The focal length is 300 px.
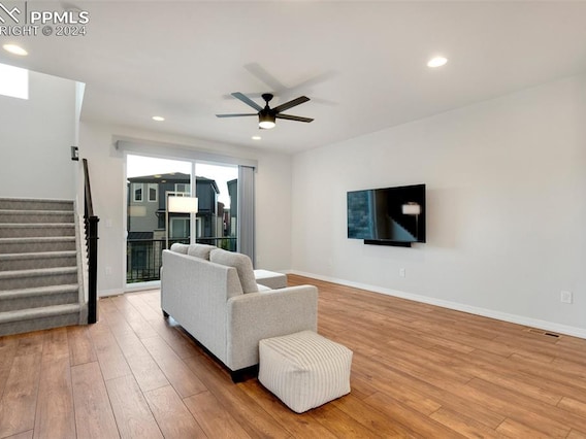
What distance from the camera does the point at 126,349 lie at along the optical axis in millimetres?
2738

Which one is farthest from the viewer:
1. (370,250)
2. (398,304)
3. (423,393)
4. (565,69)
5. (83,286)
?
(370,250)

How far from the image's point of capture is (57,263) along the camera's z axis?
3.90 meters

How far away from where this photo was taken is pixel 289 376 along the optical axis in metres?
1.87

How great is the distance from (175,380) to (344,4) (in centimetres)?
297

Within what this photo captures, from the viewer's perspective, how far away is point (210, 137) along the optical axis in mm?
5528

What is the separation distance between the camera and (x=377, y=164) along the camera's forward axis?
16.9 ft

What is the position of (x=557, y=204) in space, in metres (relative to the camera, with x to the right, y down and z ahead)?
(2.89, -0.16, 3.32)

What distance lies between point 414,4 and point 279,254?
17.2 ft

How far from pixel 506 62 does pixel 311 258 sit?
4.53m

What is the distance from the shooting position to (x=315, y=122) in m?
4.66

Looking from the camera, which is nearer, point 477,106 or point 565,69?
point 565,69

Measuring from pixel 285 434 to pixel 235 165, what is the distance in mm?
5089

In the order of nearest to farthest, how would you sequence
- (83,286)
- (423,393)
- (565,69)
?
1. (423,393)
2. (565,69)
3. (83,286)

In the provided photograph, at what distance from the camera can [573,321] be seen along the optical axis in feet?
10.5

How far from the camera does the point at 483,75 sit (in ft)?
10.4

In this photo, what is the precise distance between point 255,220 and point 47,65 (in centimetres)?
404

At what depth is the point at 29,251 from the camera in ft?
13.0

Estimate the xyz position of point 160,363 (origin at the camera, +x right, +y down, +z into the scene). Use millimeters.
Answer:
(-1100, 1195, 2491)

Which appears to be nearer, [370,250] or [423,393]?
[423,393]

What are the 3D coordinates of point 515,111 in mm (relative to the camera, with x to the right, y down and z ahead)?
(2647, -1283, 3615)

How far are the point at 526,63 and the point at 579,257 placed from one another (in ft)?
6.74

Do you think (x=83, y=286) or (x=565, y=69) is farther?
(x=83, y=286)
